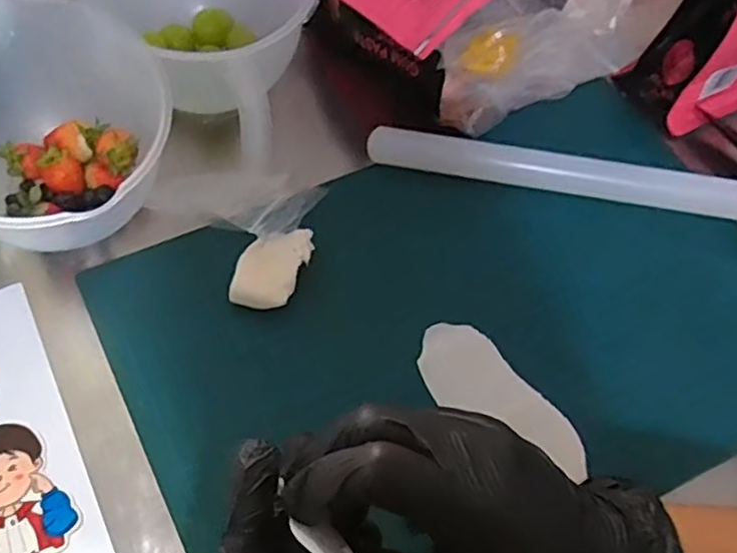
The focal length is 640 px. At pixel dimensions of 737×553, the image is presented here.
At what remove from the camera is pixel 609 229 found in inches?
19.49

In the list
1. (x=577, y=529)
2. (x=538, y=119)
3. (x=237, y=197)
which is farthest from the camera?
(x=538, y=119)

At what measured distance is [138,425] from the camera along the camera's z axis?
367 mm

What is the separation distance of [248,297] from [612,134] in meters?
0.30

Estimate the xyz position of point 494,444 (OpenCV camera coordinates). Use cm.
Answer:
(4.5, 6.3, 23.7)

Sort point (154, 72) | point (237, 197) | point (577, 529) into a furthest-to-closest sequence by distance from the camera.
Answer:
point (237, 197) → point (154, 72) → point (577, 529)

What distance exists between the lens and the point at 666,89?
1.794 feet

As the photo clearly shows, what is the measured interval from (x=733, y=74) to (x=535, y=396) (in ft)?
0.99

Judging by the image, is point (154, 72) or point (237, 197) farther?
point (237, 197)

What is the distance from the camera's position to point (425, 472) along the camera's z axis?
0.21 m

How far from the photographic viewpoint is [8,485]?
1.109ft

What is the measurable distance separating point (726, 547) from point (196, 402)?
0.928 feet

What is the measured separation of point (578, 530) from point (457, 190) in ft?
1.00

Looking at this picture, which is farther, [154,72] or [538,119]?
[538,119]

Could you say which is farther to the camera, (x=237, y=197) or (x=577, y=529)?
(x=237, y=197)

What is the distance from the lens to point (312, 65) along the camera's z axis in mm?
578

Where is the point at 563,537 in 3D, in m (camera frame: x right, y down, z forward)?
(0.071, 0.098, 0.236)

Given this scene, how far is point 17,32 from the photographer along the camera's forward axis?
41.2 cm

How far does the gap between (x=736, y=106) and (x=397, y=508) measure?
1.760 feet

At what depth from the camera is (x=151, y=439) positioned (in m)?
0.36

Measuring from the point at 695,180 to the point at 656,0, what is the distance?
0.584 feet

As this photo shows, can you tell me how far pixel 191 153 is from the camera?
1.692 feet

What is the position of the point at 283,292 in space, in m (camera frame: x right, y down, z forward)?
(-0.056, 0.013, 0.412)
